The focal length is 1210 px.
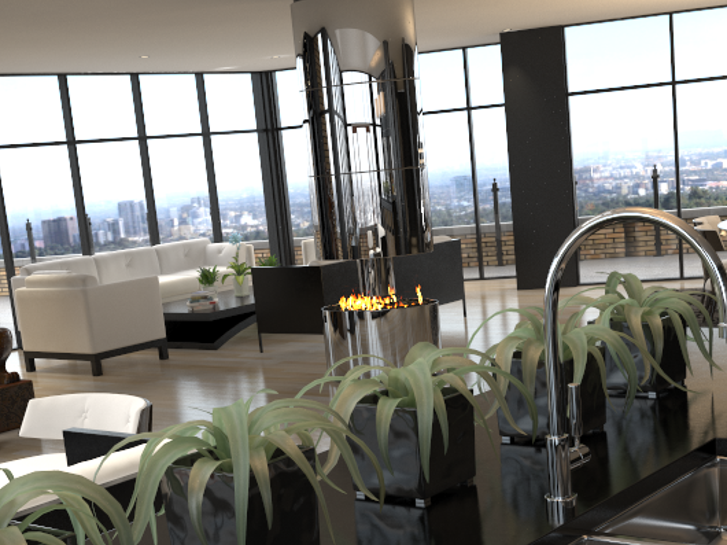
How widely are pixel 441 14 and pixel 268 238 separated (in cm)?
518

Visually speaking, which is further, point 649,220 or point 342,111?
point 342,111

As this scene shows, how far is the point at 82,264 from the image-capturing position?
12669 mm

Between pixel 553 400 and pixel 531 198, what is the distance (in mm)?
11685

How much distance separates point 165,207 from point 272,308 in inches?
159

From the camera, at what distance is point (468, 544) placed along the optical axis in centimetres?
158

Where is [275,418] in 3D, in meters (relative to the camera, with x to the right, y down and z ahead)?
(-0.12, 0.19, 1.60)

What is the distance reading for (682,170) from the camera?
12831 millimetres

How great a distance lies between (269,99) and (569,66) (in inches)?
157

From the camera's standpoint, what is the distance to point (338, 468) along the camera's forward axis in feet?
6.70

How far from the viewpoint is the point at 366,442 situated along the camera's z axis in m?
1.83

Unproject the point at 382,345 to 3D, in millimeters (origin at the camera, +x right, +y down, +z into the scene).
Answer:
(131, 514, 8539)

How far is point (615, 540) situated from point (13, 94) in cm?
1175

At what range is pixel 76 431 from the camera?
4.17 metres

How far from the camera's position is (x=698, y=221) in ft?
33.6

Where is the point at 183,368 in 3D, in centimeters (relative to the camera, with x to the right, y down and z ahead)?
(-151, 81, 1013)

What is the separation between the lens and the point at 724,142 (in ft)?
41.6

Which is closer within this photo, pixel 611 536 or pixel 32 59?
pixel 611 536

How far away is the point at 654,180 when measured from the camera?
42.4 ft

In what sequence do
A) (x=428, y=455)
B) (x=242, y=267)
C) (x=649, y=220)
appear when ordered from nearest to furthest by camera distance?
1. (x=649, y=220)
2. (x=428, y=455)
3. (x=242, y=267)

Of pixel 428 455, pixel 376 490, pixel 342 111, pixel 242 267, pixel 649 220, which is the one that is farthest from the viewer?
pixel 242 267

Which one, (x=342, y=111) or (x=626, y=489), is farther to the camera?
(x=342, y=111)

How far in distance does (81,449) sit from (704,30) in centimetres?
1002
